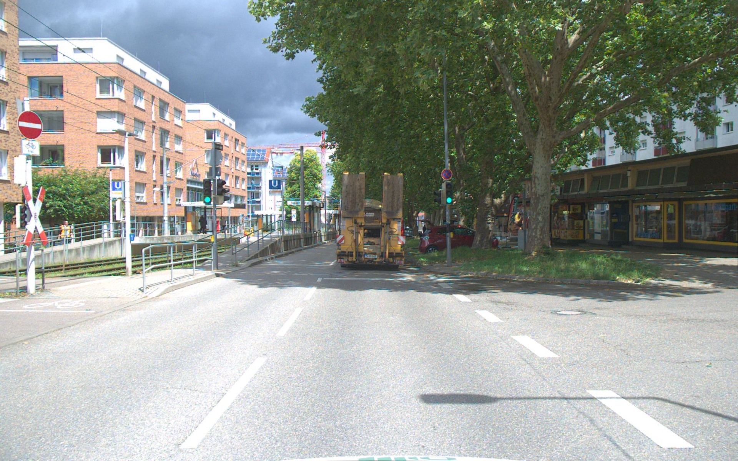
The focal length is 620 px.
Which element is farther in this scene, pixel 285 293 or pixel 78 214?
pixel 78 214

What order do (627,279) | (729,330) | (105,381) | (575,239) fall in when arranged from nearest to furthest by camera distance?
(105,381), (729,330), (627,279), (575,239)

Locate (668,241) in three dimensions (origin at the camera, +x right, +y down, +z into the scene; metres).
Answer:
(12.59, 0.61, 26.63)

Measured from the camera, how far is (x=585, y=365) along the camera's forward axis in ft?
23.0

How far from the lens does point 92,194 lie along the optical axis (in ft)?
151

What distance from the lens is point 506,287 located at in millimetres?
16337

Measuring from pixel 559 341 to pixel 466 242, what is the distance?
2254 centimetres

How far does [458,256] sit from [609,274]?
9572 mm

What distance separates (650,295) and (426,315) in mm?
6081

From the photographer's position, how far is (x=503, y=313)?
11.4m

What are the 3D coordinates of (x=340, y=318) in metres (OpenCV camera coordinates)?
(-0.59, 1.50, 10.62)

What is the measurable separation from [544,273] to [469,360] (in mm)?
12352

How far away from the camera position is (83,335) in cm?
882

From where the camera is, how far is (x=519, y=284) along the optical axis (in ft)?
56.7

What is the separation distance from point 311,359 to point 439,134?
2717cm

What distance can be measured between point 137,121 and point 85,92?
17.9 feet

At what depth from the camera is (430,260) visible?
2672cm

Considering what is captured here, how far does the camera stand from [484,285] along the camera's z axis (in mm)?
16857

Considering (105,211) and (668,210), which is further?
(105,211)

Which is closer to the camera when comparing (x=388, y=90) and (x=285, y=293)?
(x=285, y=293)

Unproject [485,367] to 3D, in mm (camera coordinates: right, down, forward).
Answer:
(1201, 1464, 6755)

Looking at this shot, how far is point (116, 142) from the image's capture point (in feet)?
173

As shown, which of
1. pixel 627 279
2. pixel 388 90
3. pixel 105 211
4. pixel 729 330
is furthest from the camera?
pixel 105 211
